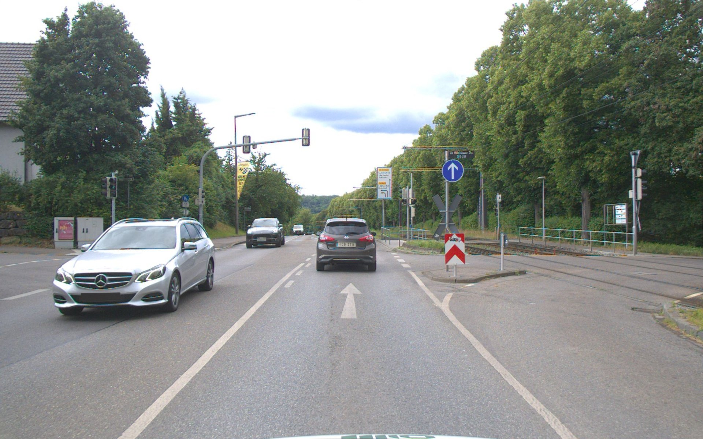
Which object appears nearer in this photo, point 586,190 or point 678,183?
point 678,183

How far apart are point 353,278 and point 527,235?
1256 inches

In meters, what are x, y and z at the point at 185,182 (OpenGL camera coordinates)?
(-12.77, 2.38, -43.88)

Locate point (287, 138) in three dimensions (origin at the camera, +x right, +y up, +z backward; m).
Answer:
(-3.90, 4.10, -32.91)

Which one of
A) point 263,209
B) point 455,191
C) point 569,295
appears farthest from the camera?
point 263,209

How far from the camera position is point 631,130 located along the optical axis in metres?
32.9

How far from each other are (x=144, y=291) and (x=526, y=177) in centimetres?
3542

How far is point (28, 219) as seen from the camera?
27.9m

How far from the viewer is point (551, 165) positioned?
41.0 metres

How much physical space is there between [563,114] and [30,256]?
27.1 metres

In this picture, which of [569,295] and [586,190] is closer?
[569,295]

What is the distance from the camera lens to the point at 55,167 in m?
30.8

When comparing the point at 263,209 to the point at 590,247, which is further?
the point at 263,209

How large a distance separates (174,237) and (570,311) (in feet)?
25.1

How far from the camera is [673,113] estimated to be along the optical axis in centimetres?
2726

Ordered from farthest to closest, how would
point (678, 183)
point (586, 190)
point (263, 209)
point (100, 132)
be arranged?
1. point (263, 209)
2. point (586, 190)
3. point (678, 183)
4. point (100, 132)

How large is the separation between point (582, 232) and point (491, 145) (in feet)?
48.9

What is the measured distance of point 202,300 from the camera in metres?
11.1

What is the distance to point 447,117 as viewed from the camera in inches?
2638

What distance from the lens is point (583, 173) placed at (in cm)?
3398

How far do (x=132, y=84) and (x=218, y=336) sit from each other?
2598 centimetres

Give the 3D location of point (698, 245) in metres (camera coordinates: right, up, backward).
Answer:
(18.16, -1.51, -31.52)

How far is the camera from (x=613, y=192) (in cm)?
3350
